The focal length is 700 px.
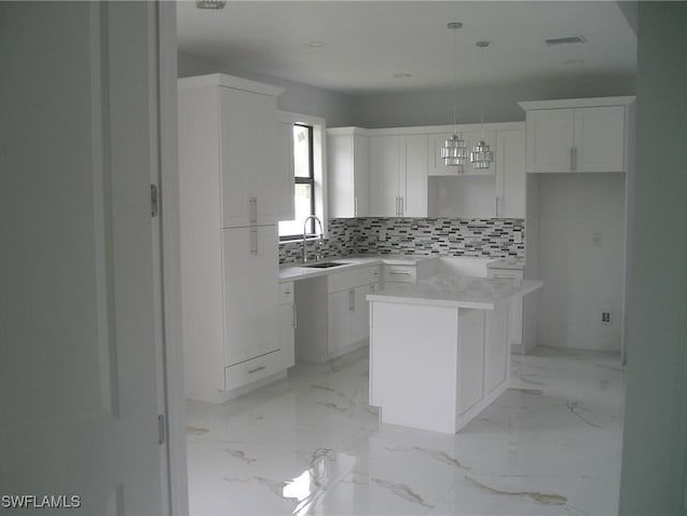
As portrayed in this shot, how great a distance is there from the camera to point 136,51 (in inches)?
61.9

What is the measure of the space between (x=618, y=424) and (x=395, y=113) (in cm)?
462

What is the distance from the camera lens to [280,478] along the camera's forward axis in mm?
3951

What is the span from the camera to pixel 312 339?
22.2ft

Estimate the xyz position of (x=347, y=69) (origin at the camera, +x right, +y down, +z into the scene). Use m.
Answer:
(0.04, -1.76, 6.56)

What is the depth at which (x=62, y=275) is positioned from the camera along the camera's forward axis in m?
1.42

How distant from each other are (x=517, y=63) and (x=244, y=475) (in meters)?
4.29

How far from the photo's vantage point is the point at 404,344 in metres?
4.77

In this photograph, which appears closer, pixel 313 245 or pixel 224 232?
pixel 224 232

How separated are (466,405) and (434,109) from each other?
4.19m

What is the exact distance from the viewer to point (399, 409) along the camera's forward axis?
4860 mm

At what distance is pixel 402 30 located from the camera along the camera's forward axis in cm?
506

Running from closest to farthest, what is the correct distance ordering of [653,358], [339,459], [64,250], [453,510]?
[64,250] → [653,358] → [453,510] → [339,459]

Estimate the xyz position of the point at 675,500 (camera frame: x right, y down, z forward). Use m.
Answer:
(0.99, 0.72, 2.09)

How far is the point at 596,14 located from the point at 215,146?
2.79m

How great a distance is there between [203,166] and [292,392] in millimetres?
1945

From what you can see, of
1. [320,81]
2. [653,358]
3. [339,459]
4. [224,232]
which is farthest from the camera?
[320,81]

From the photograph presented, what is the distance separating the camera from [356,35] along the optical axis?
16.9 ft

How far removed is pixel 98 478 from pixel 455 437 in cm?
345

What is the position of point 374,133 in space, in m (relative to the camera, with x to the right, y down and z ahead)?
(0.35, -1.41, 7.93)

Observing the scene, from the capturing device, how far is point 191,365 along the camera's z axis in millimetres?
5487

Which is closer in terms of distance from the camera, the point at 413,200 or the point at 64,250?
the point at 64,250

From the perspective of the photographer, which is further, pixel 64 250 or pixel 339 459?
pixel 339 459
